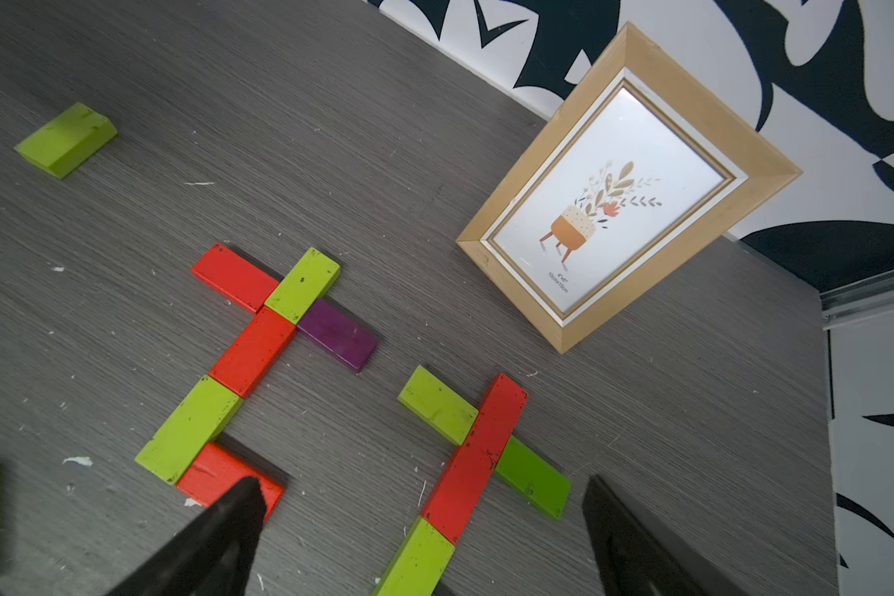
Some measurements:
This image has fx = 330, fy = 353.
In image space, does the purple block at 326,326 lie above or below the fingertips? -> In the photo, the purple block at 326,326 is above the fingertips.
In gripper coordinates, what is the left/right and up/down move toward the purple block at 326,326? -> Move the gripper 3.3 in left and 1.8 in down.
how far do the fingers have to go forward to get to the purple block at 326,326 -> 6.5 in along the approach axis.
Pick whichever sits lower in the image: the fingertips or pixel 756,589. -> In the image, pixel 756,589 appears lower than the fingertips.
